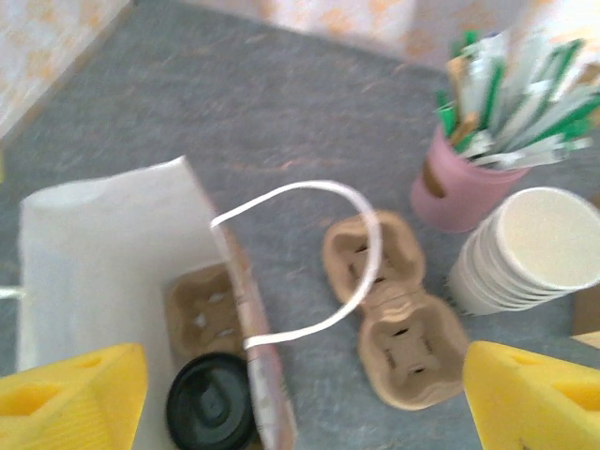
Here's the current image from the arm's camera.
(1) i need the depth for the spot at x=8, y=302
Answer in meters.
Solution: approximately 0.496 meters
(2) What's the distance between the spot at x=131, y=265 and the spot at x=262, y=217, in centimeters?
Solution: approximately 20.2 centimeters
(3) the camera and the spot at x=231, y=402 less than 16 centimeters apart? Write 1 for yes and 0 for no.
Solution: 0
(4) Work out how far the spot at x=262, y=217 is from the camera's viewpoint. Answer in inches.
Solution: approximately 20.8 inches
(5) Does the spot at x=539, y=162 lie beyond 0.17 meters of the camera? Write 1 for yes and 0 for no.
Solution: 1
